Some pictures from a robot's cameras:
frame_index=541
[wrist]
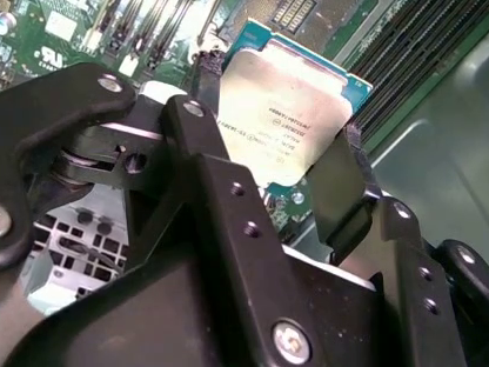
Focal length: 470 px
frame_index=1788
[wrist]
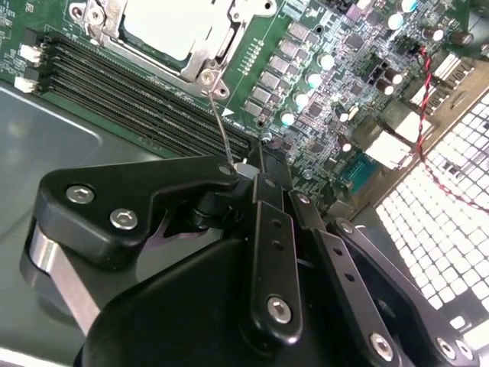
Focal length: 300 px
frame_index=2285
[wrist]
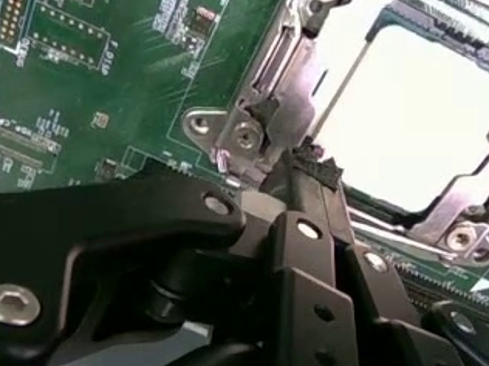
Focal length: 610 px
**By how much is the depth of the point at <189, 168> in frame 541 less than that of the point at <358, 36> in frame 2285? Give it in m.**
0.058 meters

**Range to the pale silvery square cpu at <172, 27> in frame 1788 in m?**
0.168 meters

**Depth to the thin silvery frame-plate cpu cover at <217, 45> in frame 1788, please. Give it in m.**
0.174 meters

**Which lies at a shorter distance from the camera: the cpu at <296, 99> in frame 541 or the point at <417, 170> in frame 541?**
the cpu at <296, 99> in frame 541

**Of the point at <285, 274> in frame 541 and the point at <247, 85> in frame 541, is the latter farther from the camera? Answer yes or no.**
yes

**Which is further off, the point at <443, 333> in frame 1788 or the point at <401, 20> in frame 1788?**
the point at <401, 20> in frame 1788

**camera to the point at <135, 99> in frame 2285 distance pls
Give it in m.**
0.169 meters

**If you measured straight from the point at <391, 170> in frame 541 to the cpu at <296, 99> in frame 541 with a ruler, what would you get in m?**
0.140 meters

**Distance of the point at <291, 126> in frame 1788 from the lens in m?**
0.204 meters

